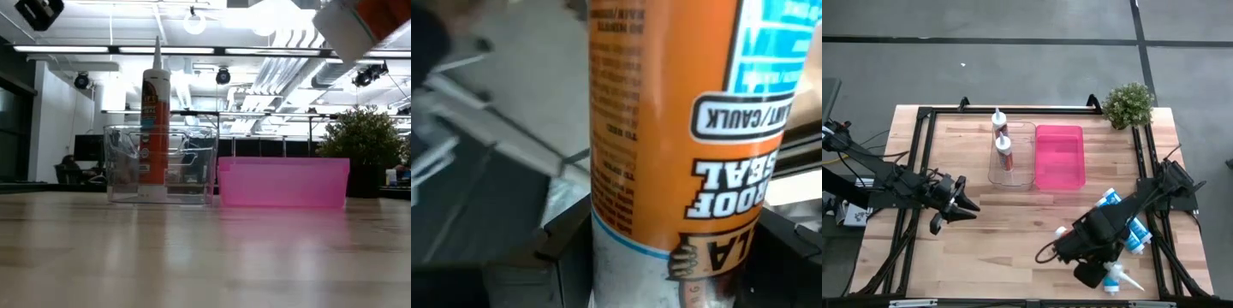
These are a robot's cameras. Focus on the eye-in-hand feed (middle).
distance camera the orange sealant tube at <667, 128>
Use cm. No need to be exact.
about 5cm
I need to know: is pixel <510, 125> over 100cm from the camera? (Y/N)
Y
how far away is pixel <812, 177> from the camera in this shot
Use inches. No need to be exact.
about 14in
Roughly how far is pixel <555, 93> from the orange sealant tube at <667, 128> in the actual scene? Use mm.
about 1583mm
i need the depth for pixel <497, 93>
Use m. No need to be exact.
about 1.66m
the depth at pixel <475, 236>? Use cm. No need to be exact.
about 177cm
